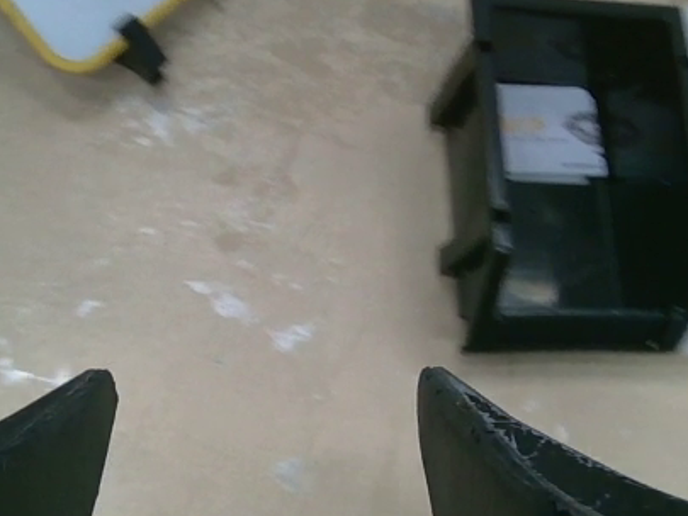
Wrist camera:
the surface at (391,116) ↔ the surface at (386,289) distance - 10.8 centimeters
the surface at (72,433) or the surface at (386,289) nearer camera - The surface at (72,433)
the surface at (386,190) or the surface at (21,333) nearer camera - The surface at (21,333)
